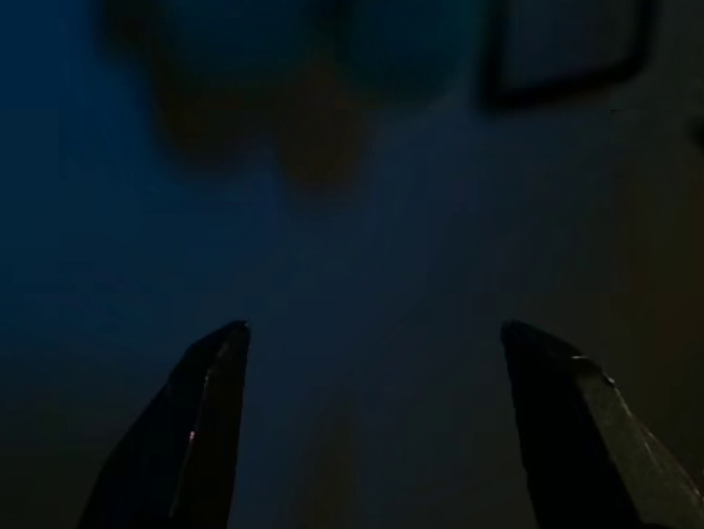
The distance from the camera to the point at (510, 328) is 10.4 centimeters.
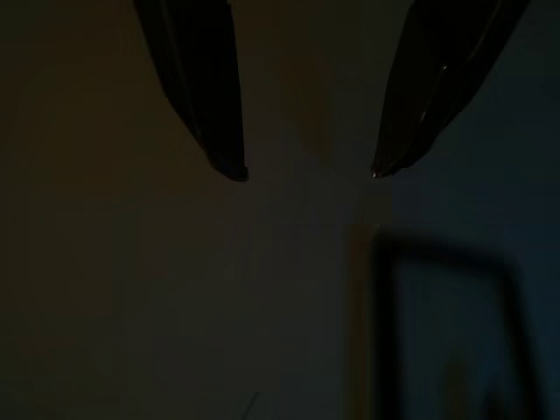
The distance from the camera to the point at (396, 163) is 9.1 centimeters.
